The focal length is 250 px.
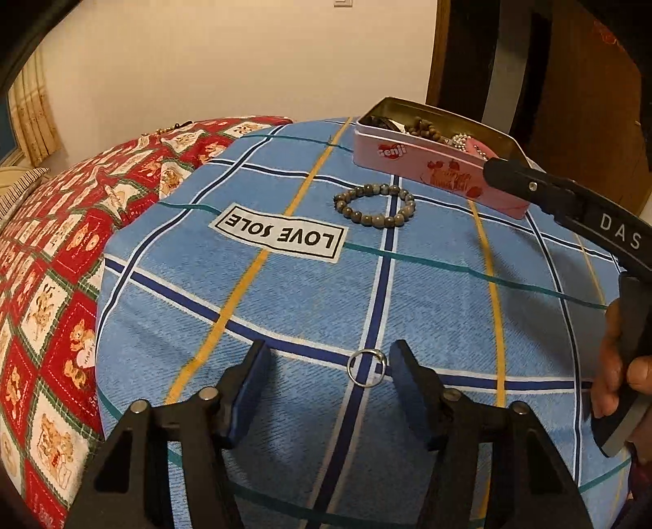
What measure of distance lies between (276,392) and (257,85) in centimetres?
146.8

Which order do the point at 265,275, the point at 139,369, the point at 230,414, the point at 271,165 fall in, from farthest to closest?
the point at 271,165, the point at 265,275, the point at 139,369, the point at 230,414

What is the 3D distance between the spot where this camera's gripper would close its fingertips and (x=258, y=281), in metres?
0.055

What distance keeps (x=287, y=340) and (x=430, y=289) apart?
0.298 ft

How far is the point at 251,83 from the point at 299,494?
1.529 m

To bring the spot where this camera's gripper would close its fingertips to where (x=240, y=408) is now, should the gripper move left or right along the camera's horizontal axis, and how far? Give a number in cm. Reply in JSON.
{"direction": "left", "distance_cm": 2.9}

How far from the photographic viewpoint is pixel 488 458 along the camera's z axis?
8.0cm

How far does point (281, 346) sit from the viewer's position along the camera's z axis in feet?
0.396

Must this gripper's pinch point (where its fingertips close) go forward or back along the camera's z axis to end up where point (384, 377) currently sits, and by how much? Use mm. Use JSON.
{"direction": "back", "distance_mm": 18}

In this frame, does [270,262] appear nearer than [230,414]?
No

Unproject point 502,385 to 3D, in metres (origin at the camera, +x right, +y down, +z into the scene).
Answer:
(0.096, 0.058, 0.105)

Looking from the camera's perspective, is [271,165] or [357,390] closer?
[357,390]

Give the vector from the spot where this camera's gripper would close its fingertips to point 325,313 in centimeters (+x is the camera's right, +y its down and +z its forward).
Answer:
(-0.2, -1.7, 0.3)

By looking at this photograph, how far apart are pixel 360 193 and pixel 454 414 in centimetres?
18.4

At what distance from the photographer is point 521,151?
8.44 inches

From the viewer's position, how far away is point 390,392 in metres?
0.107

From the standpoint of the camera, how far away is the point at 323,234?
0.175m

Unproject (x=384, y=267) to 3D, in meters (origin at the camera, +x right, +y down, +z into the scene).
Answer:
(0.036, -0.008, 0.157)

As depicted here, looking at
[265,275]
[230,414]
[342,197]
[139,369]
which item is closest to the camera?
[230,414]

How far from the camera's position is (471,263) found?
6.32 inches

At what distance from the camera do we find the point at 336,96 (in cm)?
104.4

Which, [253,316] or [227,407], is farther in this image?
[253,316]

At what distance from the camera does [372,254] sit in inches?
6.45

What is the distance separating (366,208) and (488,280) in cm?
11.1

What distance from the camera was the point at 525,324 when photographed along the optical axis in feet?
0.420

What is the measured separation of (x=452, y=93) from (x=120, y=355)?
3.140 metres

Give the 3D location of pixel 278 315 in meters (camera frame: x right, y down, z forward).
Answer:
(-0.027, 0.019, 0.131)
